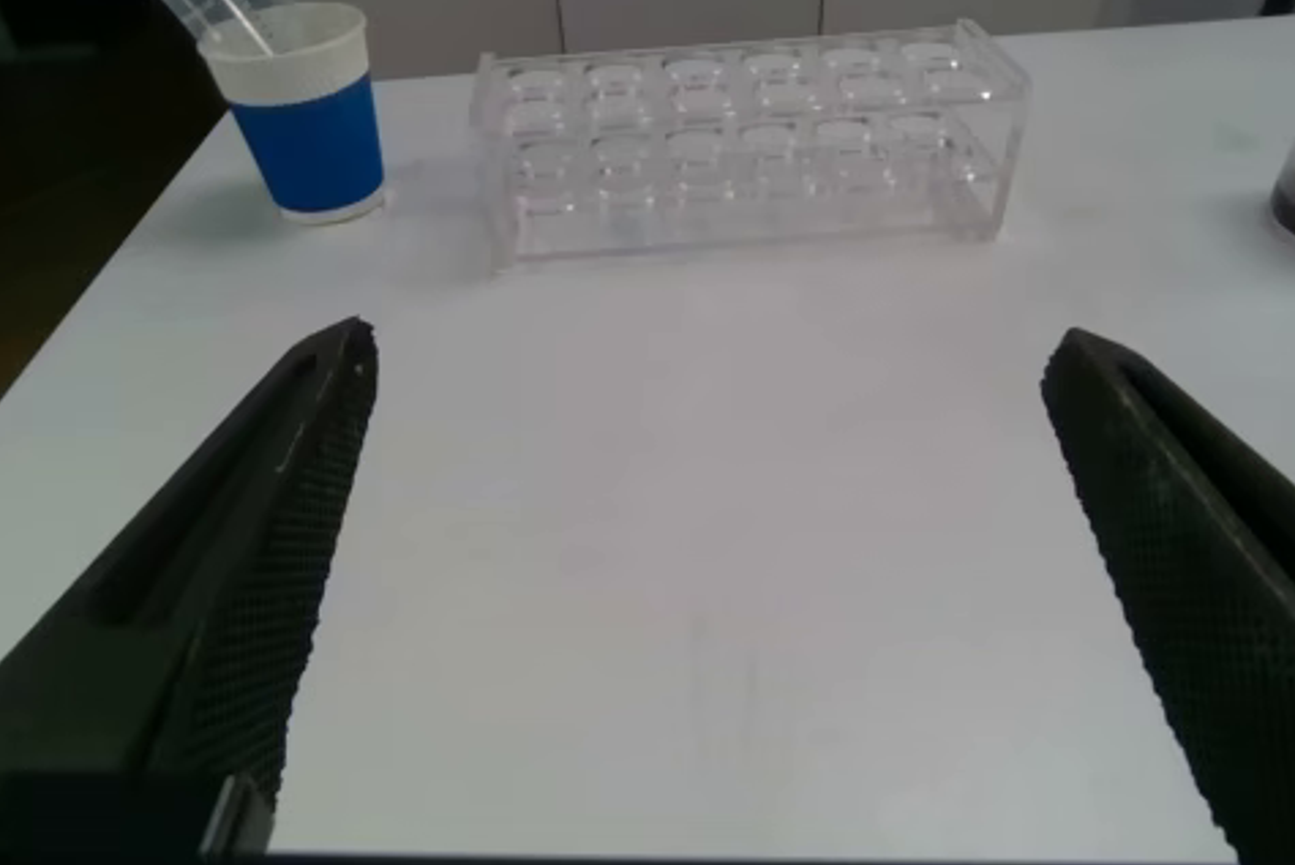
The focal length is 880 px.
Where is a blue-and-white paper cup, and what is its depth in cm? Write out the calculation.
Position in the image: (295, 91)
Edges: (270, 8), (363, 212)
Size in pixels = √((363 − 270)² + (212 − 8)²) = 224 px
Real size ≈ 10.8 cm
Distance = focal length × real size / size in pixels = 880 × 10.8 / 224 = 42.4 cm
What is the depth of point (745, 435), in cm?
32.2
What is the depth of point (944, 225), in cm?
41.4
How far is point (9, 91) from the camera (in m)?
2.708
